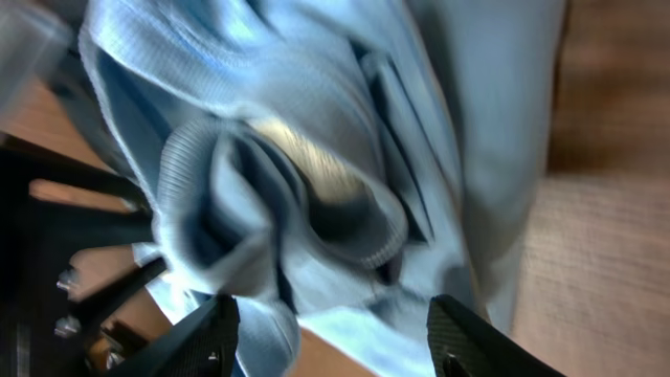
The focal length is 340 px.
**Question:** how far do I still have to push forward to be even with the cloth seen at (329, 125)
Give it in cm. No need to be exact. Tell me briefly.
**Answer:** The approach-axis offset between the TCP and the cloth seen at (329, 125) is 3 centimeters.

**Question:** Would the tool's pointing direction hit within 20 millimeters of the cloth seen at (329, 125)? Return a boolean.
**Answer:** False

